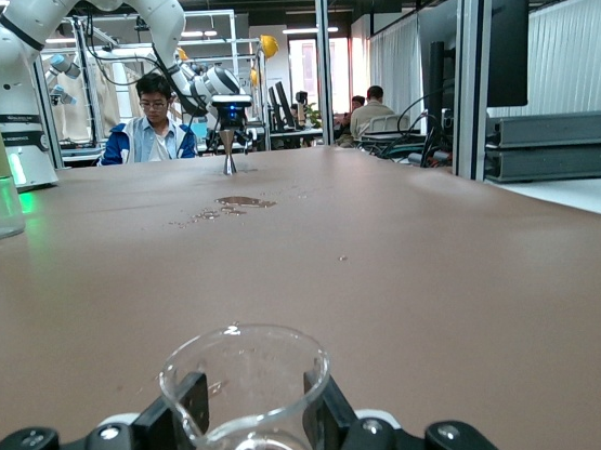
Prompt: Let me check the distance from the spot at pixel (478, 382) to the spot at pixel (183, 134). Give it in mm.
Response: Roughly 2457 millimeters.

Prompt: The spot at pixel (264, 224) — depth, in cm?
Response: About 57.7 centimeters.

